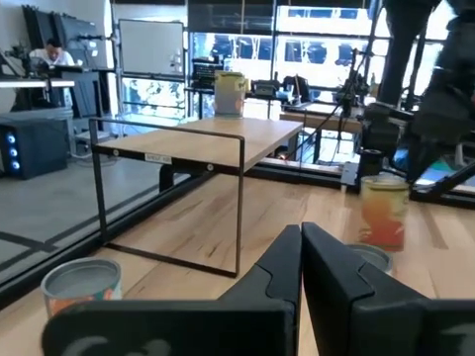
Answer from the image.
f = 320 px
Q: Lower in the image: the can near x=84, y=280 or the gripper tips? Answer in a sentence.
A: In the image, the can near x=84, y=280 appears lower than the gripper tips.
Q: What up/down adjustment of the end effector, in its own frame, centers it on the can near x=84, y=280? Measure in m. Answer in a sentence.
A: The gripper's vertical error to the can near x=84, y=280, expressed in its own frame, is 0.142 m down.
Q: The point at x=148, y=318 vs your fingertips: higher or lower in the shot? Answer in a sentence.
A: In the shot, the point at x=148, y=318 appears lower than the fingertips.
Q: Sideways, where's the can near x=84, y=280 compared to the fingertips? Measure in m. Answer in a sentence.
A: The side offset from the fingertips to the can near x=84, y=280 works out to 0.191 m left.
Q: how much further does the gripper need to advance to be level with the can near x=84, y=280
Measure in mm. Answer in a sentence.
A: In the pointing direction, the distance still to close between the jaws and the can near x=84, y=280 is 162 mm.
